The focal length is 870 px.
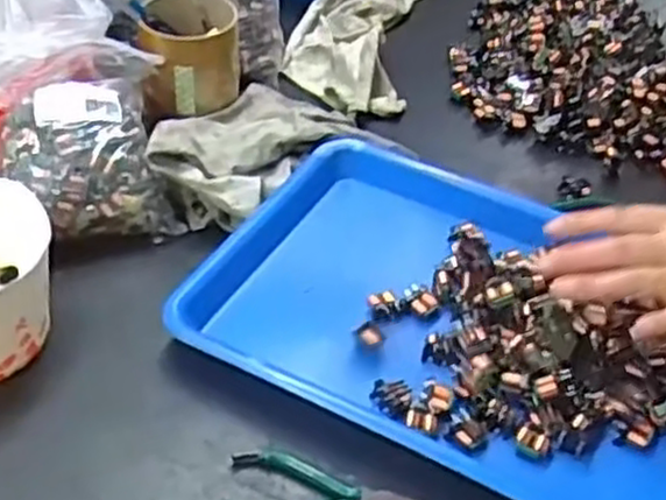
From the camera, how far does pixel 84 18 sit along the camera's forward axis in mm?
633

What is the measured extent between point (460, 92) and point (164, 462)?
442mm

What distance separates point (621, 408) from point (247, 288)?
0.247m

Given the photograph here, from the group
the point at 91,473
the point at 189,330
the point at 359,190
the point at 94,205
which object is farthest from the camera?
the point at 359,190

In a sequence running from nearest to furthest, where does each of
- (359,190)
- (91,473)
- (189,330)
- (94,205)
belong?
(91,473), (189,330), (94,205), (359,190)

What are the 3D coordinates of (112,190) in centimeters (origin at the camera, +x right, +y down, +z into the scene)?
(-15.4, -4.1, 60.2)

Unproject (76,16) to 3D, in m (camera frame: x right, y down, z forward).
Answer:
(-0.188, -0.171, 0.633)

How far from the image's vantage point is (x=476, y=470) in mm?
489

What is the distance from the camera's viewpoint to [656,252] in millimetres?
497

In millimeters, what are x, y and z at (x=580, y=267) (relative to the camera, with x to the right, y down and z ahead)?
(145, 10, 513)

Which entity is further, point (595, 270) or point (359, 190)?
point (359, 190)

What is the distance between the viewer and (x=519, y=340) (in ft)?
1.796

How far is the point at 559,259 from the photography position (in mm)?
523

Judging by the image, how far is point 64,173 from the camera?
1.948 feet

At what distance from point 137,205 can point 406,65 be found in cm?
32.3

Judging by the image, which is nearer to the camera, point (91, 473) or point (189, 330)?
point (91, 473)

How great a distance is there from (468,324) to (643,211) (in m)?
0.125

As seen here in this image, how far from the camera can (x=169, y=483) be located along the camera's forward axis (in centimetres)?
48.7

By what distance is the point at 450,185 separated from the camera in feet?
2.174

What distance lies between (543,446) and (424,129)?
0.338 m

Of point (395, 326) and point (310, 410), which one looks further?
point (395, 326)

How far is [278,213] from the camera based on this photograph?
2.079 feet

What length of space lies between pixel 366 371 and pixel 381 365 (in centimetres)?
1.2
